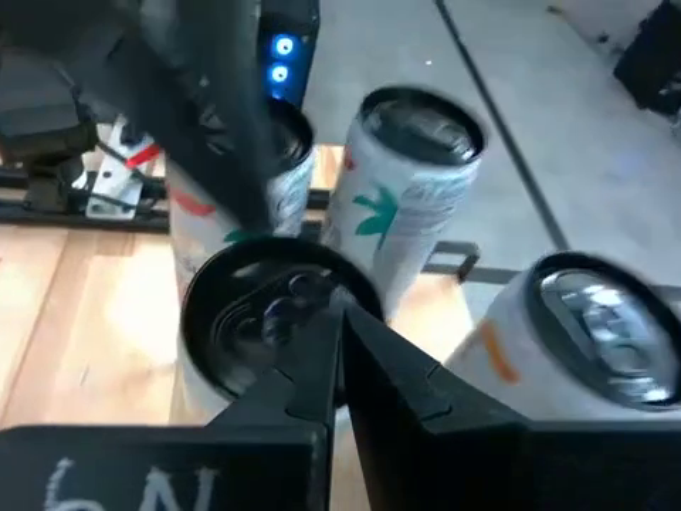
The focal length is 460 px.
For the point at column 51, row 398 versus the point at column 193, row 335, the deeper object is the point at column 51, row 398.
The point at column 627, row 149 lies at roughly 254.5 cm from the camera.
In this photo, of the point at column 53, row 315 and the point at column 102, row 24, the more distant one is the point at column 53, row 315.
